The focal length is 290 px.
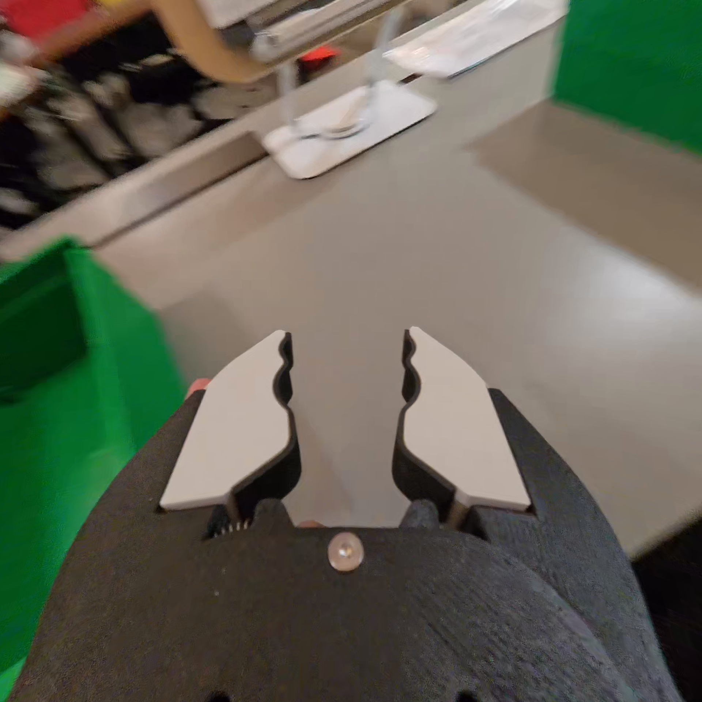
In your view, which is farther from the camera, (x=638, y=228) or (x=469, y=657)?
(x=638, y=228)

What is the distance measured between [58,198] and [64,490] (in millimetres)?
1941

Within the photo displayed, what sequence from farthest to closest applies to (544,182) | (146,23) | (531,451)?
(146,23), (544,182), (531,451)

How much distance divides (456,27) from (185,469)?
31.23 inches

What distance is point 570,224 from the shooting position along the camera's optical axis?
27.5cm

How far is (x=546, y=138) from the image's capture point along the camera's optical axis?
34.0cm

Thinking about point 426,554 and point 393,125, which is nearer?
point 426,554

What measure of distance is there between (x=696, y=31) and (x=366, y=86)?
36.2 cm

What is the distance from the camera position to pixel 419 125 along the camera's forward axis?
0.409 metres

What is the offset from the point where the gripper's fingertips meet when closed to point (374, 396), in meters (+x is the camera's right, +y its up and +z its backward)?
(0.021, -0.046, -0.094)

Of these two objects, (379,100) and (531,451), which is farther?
(379,100)

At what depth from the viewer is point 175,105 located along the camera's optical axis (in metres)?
2.604

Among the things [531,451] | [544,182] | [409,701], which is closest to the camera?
[409,701]

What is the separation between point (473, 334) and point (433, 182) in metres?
0.210

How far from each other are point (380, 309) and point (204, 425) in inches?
8.60

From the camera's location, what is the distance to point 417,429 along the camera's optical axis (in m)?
0.078

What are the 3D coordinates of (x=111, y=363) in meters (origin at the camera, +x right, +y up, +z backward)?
(-0.153, -0.008, -0.188)

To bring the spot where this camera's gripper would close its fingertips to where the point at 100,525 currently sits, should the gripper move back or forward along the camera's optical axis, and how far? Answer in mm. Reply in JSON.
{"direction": "back", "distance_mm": 87}

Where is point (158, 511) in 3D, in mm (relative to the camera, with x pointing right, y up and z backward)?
(-39, -32, -59)

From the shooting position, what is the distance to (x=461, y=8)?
1.859ft

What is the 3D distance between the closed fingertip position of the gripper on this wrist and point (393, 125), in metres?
0.416

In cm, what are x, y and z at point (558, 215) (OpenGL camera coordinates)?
(20.0, 13.0, -28.3)

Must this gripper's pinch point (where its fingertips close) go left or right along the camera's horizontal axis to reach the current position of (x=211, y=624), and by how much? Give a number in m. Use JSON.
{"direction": "left", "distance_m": 0.018}

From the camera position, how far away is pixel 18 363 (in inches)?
12.11

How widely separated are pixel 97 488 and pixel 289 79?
1.555 ft

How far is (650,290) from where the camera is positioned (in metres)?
0.229

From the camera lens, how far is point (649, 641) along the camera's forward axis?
44 mm
